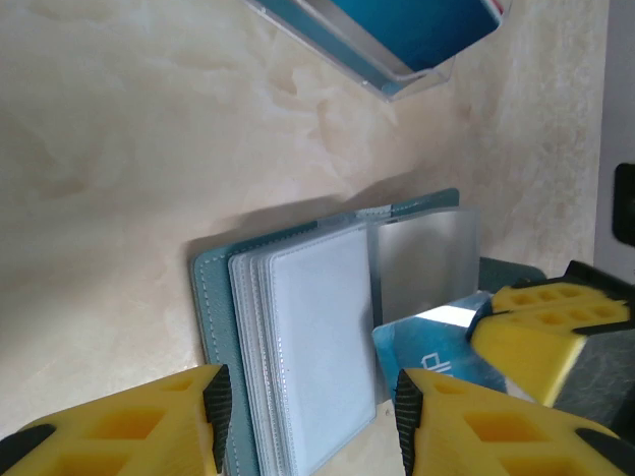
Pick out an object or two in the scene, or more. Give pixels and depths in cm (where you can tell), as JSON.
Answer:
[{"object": "card holder", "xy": [297, 349], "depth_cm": 15.0}, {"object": "blue card", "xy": [440, 364]}]

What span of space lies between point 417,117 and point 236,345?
0.510 ft

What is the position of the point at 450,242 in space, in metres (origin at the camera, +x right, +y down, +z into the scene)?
(0.067, 0.002, 0.203)

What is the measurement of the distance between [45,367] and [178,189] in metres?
0.062

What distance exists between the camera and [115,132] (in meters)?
0.113

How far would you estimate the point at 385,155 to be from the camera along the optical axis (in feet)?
0.665

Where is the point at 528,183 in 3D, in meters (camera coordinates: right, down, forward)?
(0.185, -0.048, 0.352)

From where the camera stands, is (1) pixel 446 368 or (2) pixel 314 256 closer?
(2) pixel 314 256

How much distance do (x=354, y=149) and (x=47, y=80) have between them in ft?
0.399

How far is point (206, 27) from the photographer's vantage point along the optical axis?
0.129m

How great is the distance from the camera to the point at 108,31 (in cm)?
10.9

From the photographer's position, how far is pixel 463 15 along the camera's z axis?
0.153m

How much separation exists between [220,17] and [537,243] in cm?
36.0

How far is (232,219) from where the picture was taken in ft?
0.469

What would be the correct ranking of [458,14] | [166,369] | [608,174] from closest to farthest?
[166,369] → [458,14] → [608,174]

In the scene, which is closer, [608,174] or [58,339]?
[58,339]

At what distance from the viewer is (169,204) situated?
126 millimetres

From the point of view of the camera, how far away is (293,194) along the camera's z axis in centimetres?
16.2
